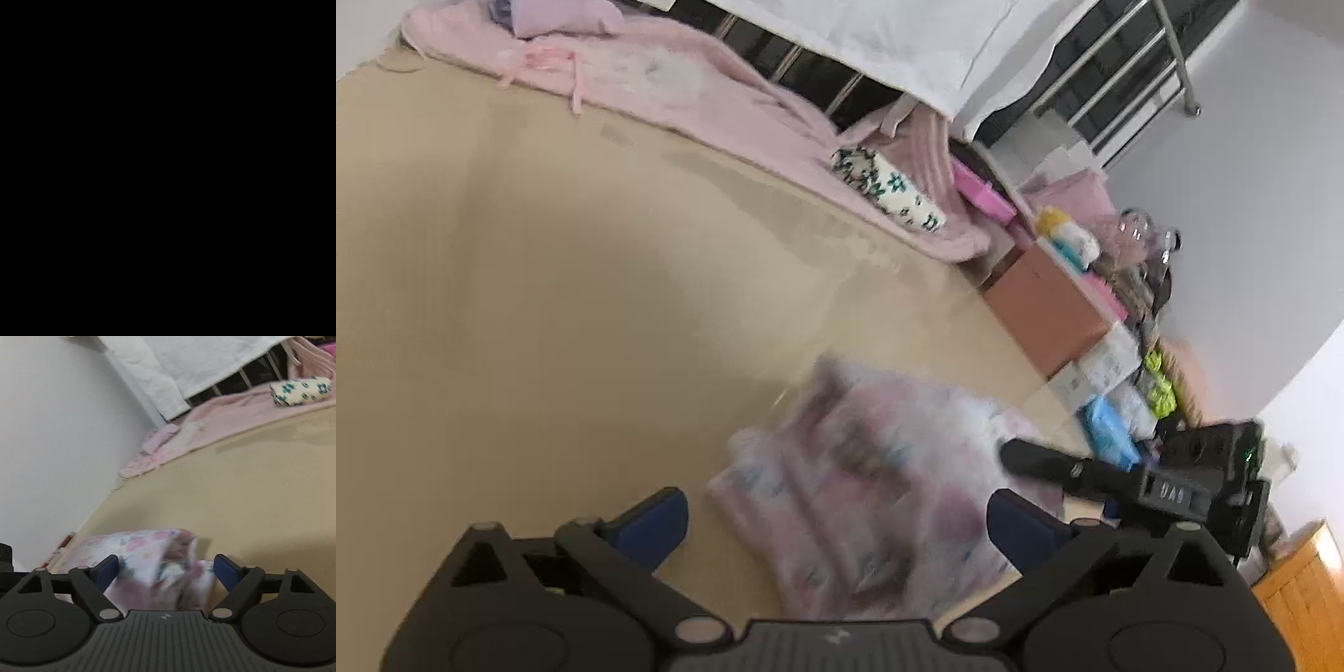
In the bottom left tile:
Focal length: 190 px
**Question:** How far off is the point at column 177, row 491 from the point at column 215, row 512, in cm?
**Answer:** 12.7 cm

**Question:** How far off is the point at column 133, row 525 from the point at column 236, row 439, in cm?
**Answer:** 28.6 cm

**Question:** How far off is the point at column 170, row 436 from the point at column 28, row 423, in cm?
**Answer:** 49.9 cm

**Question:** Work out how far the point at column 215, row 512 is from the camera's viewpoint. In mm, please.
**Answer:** 247 mm

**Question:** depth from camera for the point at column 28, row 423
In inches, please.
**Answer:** 18.3 in

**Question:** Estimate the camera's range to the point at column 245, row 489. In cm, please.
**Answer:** 24.5 cm

